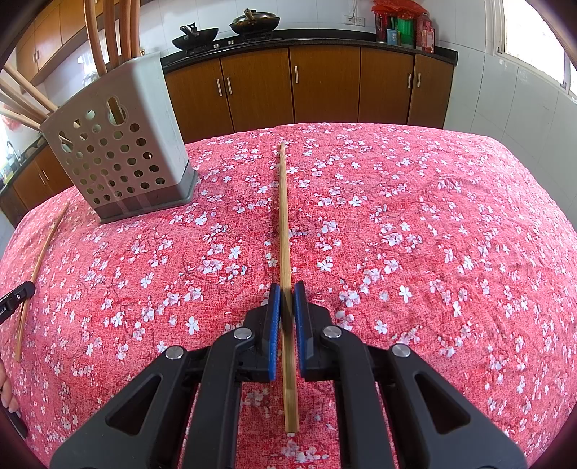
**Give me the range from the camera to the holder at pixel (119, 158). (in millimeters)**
146mm

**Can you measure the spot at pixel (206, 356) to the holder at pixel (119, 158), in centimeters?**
18cm

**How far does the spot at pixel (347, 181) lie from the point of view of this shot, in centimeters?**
20cm

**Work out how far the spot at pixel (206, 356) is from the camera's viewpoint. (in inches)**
3in

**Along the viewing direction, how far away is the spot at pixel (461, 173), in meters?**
0.21m

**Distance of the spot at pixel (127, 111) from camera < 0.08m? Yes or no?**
no

